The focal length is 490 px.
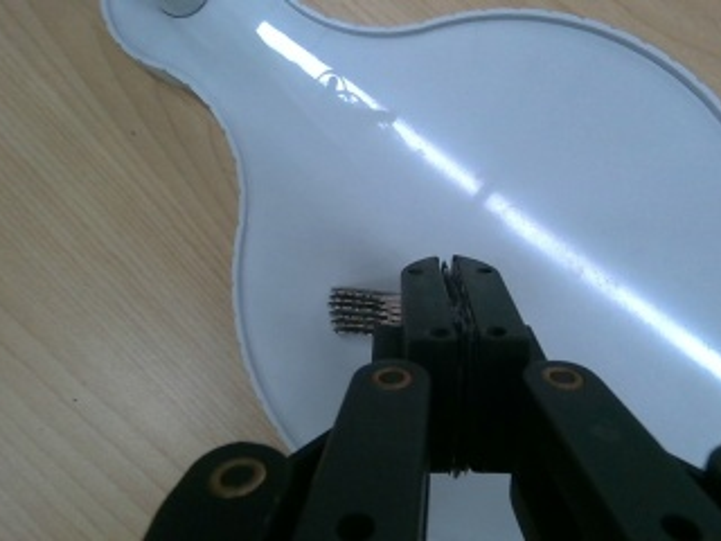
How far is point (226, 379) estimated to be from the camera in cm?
17.9

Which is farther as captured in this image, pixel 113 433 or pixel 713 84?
pixel 113 433

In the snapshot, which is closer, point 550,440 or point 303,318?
point 550,440

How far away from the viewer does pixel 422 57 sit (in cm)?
15.8

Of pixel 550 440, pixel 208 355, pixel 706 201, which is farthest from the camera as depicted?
pixel 208 355

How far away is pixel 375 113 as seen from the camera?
16.0 centimetres

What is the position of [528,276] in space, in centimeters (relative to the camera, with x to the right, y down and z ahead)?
(5.3, 0.2, 15.0)

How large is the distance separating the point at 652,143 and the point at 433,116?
6.8 centimetres

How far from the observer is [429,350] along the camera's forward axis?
0.082 metres

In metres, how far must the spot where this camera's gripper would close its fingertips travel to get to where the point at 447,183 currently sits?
0.059

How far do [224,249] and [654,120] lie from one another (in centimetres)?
14.9

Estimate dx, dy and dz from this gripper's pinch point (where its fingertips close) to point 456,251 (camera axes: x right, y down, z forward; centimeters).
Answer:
(1.2, -1.5, 4.3)

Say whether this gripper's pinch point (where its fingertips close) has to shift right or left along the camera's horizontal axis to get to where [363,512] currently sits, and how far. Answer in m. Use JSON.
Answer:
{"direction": "left", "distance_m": 0.019}

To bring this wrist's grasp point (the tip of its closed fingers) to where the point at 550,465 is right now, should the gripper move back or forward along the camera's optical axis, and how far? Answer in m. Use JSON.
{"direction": "back", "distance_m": 0.051}

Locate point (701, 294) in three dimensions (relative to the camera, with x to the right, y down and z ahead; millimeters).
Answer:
(103, 7, 139)

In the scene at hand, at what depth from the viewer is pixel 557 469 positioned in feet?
0.190

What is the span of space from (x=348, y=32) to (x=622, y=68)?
8.9 centimetres

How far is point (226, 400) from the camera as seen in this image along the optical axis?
0.179 m

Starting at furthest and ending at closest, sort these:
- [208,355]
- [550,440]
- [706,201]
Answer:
[208,355], [706,201], [550,440]

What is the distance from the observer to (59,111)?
0.638ft

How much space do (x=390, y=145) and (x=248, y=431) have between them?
111mm

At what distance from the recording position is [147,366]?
0.186 meters

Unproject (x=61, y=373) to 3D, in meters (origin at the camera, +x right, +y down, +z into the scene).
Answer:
(-0.111, 0.039, 0.193)

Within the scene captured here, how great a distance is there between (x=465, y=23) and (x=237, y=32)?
0.250 feet

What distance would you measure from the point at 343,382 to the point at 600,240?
9.3 centimetres

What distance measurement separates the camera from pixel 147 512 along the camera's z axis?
0.185 metres
